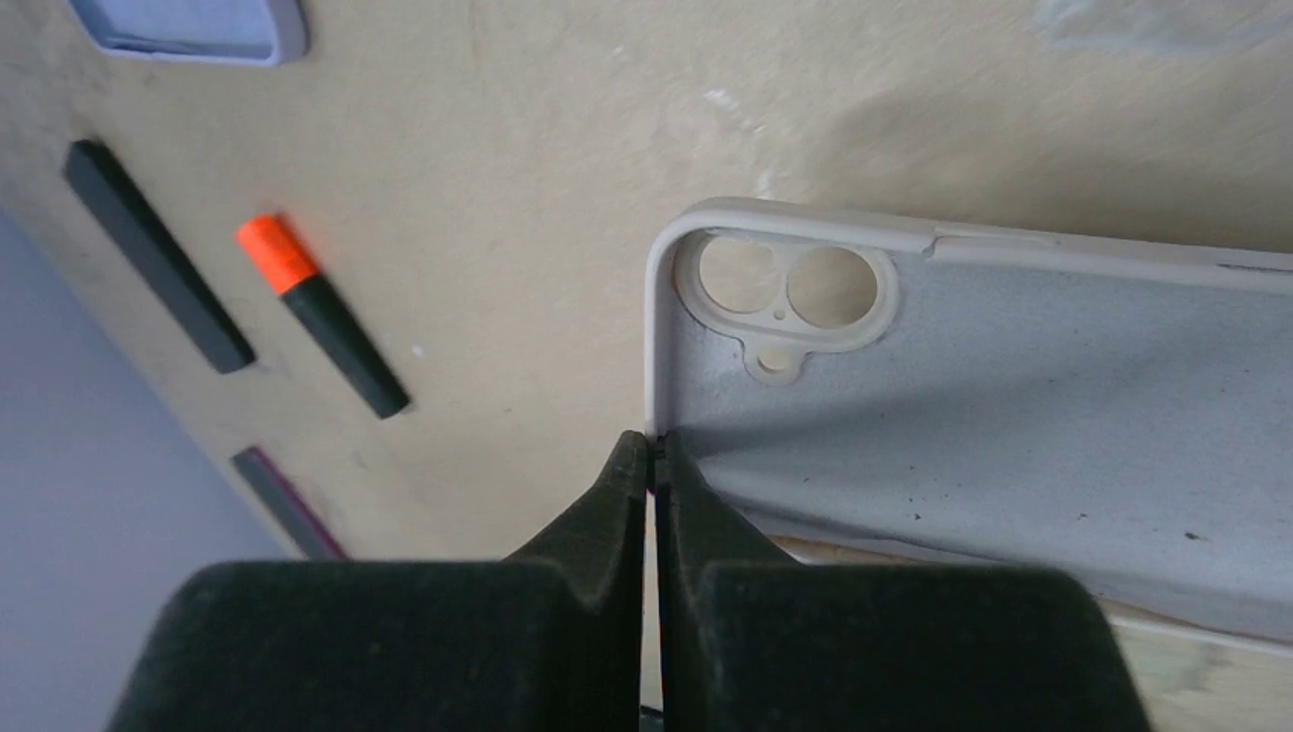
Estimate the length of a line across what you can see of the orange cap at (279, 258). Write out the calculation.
Physical span ≈ 3.2 cm
Opposite edges: (252, 220), (298, 283)
Span in pixels = √((298 − 252)² + (283 − 220)²) = 78 px
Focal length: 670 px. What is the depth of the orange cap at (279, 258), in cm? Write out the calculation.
Depth = focal length × physical span / span in pixels = 670 × 3.2 / 78 = 27.5 cm
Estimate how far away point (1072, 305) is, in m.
0.114
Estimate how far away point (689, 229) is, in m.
0.119
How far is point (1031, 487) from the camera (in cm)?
13.5
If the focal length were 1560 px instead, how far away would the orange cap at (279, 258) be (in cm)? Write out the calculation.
Depth = focal length × physical span / span in pixels = 1560 × 3.2 / 78 = 64.0 cm
